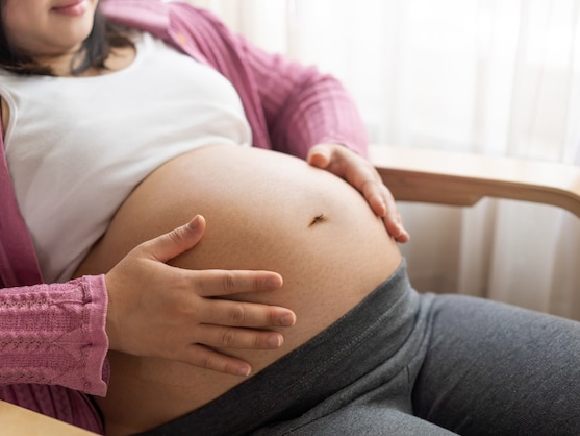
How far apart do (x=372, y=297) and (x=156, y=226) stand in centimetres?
32

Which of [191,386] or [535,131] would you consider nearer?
[191,386]

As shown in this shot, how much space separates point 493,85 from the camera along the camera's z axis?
1536mm

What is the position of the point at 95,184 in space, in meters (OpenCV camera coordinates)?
(-0.29, -0.05, 1.12)

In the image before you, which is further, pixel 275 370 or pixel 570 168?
pixel 570 168

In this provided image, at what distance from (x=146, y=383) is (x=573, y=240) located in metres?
0.94

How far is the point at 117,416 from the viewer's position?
110 centimetres

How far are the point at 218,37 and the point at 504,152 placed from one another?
24.7 inches

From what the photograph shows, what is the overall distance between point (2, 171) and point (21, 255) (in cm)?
12

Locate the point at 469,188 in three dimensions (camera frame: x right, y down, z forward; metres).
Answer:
(0.31, -0.05, 1.31)

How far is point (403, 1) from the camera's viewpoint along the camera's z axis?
1553 millimetres

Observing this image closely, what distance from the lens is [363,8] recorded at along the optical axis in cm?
161

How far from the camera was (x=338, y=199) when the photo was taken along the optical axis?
1.15 m

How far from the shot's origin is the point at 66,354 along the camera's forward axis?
0.94 m

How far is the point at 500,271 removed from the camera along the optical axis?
5.40 feet

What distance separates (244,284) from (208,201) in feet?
0.54

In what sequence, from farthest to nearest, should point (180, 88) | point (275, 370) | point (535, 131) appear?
point (535, 131), point (180, 88), point (275, 370)

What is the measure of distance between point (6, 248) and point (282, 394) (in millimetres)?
441

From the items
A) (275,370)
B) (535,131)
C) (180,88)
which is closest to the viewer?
(275,370)

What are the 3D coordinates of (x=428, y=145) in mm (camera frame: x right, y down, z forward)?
(305, -159, 1678)

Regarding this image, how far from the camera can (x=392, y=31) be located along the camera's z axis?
1.61 meters

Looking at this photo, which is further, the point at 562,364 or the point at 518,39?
the point at 518,39

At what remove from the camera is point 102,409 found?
113 cm
